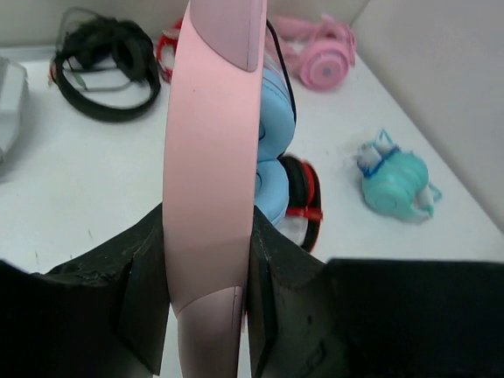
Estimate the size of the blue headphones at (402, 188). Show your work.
Real span ≈ 16.1 cm
Opposite edges: (358, 154), (433, 213)
Apparent span = √((433 − 358)² + (213 − 154)²) = 95 px
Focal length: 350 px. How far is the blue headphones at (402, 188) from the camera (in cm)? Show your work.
Depth = focal length × real span ÷ apparent span = 350 × 16.1 ÷ 95 = 59.3 cm
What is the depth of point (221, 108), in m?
0.104
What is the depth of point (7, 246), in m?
0.397
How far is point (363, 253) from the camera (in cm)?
54.8
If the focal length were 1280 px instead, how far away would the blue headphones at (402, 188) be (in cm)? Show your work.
Depth = focal length × real span ÷ apparent span = 1280 × 16.1 ÷ 95 = 216.9 cm
